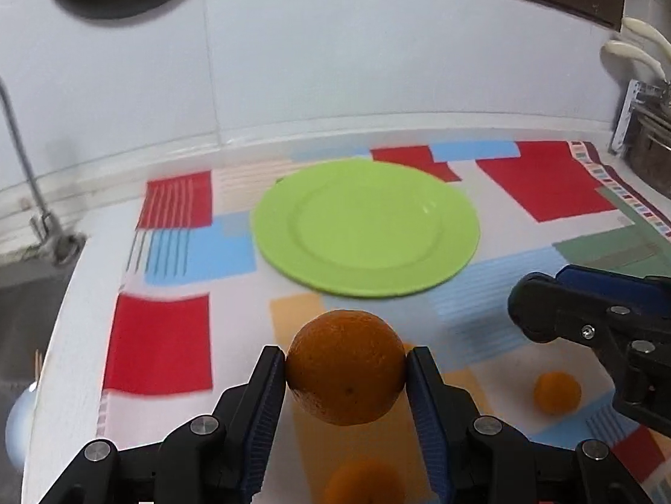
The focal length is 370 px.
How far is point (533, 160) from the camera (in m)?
0.497
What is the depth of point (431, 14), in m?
0.383
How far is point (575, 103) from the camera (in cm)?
51.9
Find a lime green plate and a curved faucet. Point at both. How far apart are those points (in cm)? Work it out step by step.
Lime green plate: pixel (367, 229), depth: about 36.0 cm
Curved faucet: pixel (49, 231), depth: about 32.5 cm
Gap across the image: about 36.1 cm
Depth gap = 36.0 - 32.5 = 3.5 cm
Straight-line distance = sqrt(gap across the image^2 + depth gap^2) = sqrt(36.1^2 + 3.5^2) = 36.3 cm
